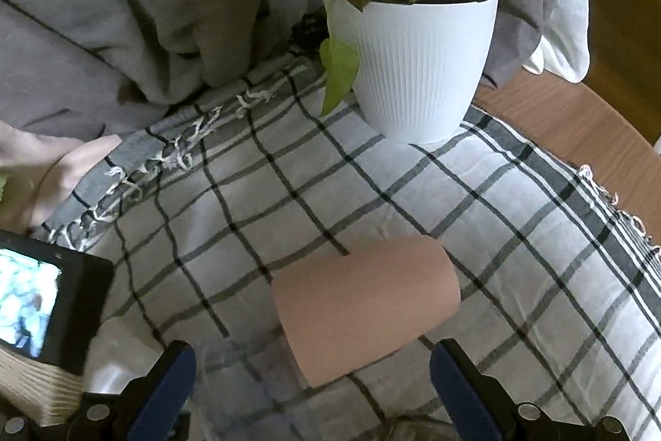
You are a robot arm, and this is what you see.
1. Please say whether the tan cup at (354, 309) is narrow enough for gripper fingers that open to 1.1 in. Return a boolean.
false
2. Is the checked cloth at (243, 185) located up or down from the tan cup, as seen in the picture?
up
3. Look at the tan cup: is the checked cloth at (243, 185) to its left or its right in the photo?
left
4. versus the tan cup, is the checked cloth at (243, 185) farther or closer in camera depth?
farther
